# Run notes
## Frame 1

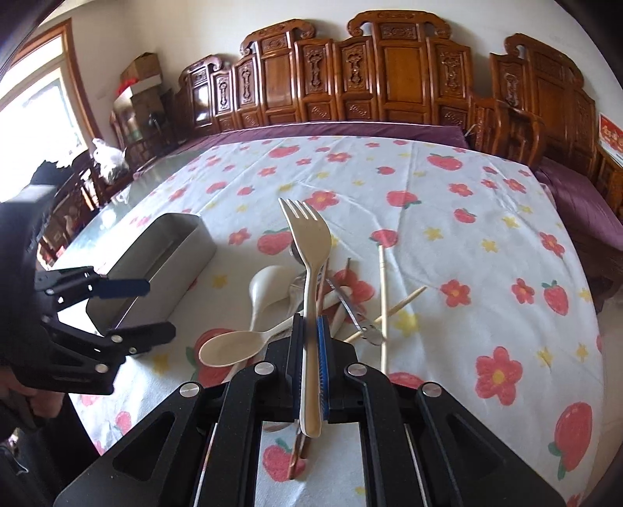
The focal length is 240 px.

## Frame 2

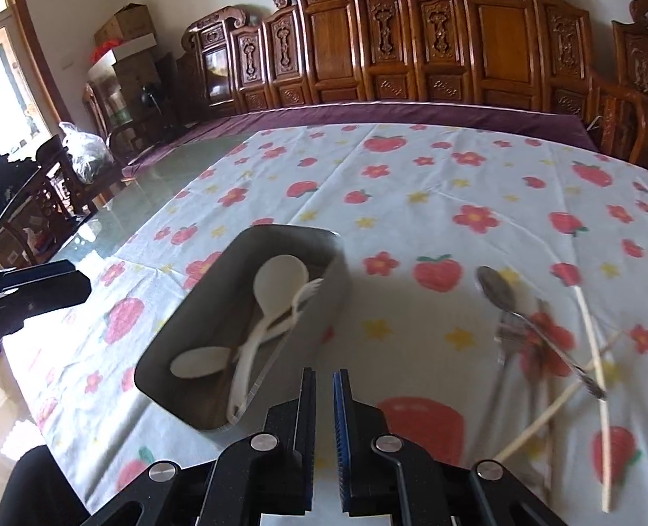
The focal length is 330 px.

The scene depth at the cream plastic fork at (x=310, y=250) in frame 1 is 6 in.
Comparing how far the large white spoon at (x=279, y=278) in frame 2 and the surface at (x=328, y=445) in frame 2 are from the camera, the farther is the large white spoon at (x=279, y=278) in frame 2.
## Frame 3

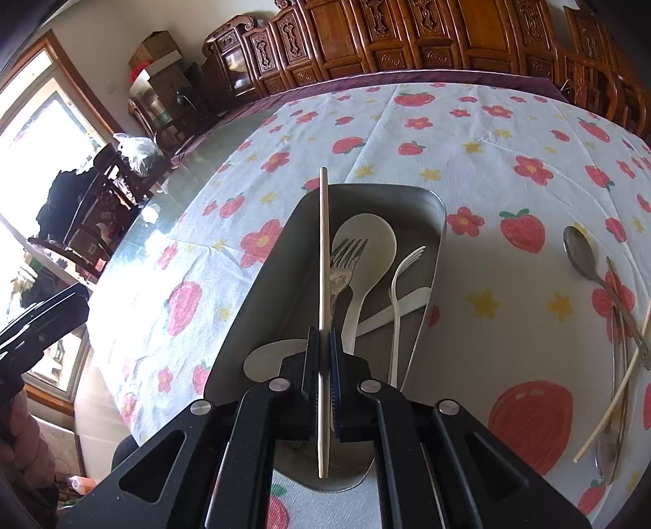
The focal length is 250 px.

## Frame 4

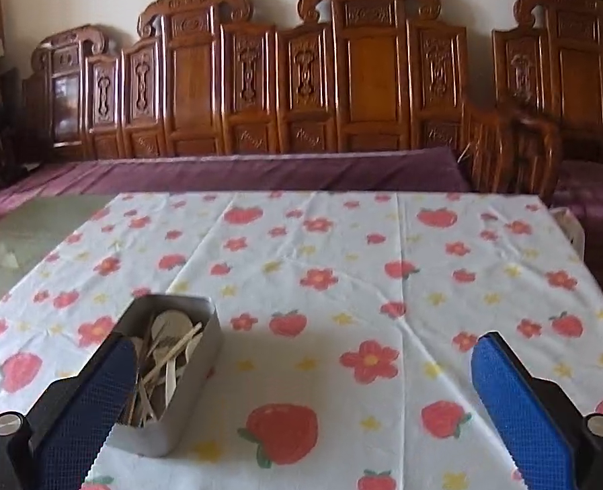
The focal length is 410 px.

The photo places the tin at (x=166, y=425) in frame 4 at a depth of 14 in.
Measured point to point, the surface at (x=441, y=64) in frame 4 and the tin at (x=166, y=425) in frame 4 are 55 in apart.
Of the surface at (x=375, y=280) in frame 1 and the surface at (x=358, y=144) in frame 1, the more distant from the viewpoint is the surface at (x=358, y=144) in frame 1.
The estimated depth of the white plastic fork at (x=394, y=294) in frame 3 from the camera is 7 in.
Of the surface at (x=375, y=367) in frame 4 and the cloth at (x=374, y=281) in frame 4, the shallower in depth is the surface at (x=375, y=367) in frame 4.
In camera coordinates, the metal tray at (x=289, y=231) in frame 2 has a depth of 13 in.
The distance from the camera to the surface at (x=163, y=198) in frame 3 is 22 in.
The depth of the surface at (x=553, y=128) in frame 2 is 31 in.
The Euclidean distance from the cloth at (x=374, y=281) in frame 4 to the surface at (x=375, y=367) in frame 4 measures 7 in.
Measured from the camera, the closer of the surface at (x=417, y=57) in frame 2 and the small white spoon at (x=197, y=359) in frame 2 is the small white spoon at (x=197, y=359) in frame 2.
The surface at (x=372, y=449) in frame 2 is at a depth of 3 in.
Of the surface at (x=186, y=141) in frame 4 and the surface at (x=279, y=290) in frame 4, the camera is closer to the surface at (x=279, y=290) in frame 4.
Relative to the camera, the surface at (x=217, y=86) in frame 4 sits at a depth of 59 in.
